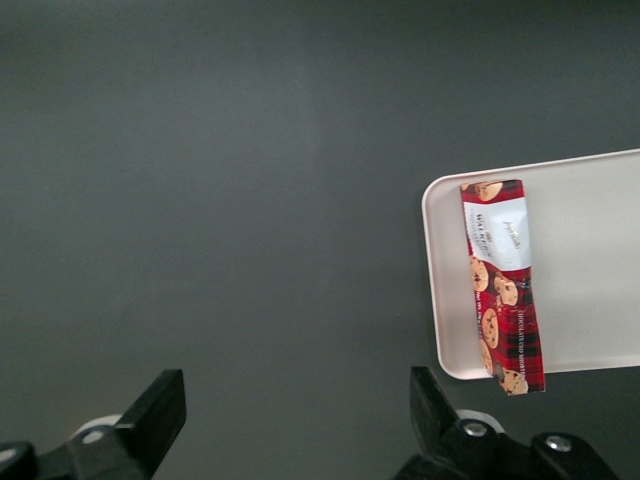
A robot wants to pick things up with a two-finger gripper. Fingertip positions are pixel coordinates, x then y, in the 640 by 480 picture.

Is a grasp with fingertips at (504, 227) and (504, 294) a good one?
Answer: No

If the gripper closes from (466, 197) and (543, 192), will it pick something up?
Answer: No

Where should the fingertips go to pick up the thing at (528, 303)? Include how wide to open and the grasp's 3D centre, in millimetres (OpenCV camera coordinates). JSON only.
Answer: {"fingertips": [[475, 318], [550, 313]], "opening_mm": 81, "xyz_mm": [211, 78, 430]}

